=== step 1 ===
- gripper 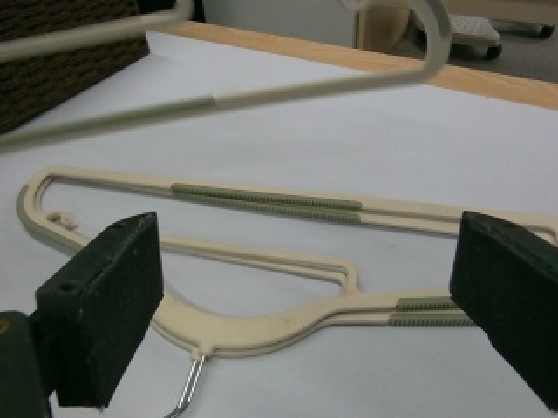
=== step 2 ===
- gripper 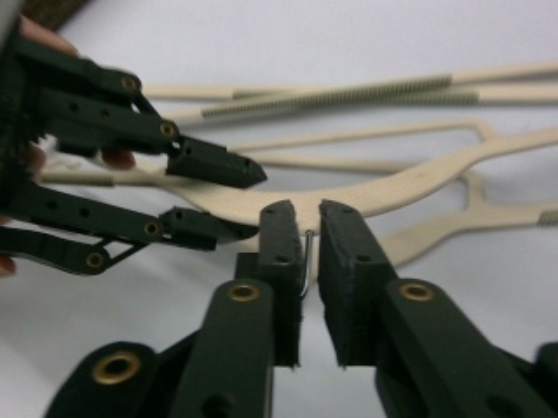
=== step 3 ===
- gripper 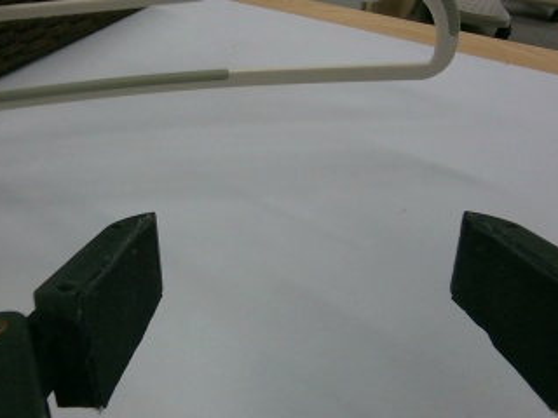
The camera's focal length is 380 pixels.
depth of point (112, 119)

about 31.7 centimeters

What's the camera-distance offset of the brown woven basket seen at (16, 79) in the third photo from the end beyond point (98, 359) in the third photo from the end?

about 31.4 centimeters

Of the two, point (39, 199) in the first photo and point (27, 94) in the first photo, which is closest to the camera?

point (39, 199) in the first photo

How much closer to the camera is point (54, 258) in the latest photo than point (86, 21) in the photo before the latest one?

13.6 centimeters

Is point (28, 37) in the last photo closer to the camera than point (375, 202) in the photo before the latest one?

no

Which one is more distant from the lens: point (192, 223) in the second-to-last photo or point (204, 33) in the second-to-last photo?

point (204, 33) in the second-to-last photo

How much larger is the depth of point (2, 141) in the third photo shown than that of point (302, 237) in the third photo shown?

about 7.5 centimeters

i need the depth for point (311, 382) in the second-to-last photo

about 16.1 centimeters

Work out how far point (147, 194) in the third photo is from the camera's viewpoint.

about 25.6 centimeters

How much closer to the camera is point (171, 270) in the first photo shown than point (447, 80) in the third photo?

7.9 centimeters

